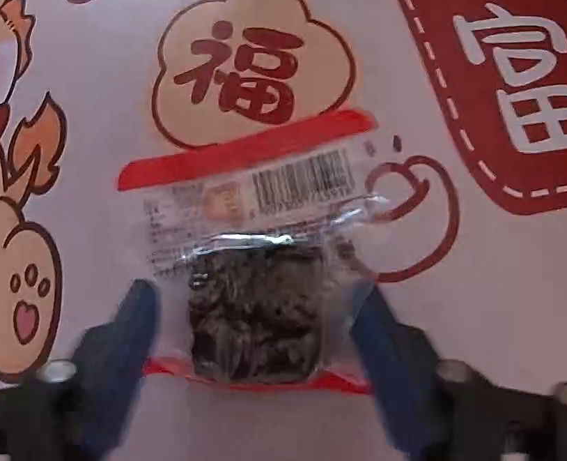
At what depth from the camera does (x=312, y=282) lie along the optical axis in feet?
0.390

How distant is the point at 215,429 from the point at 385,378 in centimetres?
6.4

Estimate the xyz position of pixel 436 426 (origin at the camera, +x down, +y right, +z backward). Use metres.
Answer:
(0.037, 0.029, -0.071)

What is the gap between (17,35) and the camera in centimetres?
18.0

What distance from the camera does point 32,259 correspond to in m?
0.146

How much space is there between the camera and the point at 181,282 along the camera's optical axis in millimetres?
135

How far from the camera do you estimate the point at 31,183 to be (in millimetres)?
155

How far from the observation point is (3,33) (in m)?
0.183

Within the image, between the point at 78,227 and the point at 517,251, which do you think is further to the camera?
the point at 78,227

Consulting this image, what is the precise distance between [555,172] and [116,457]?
183mm

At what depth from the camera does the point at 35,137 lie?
0.160 meters

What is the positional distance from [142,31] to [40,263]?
0.109m

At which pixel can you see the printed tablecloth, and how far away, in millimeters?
[86, 130], 158 millimeters

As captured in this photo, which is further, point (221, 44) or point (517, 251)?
point (221, 44)

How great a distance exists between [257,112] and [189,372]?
93mm

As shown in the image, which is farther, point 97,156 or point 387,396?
point 97,156

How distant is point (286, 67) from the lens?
153mm

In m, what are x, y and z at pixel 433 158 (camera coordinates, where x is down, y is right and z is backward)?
(-0.023, 0.052, -0.138)
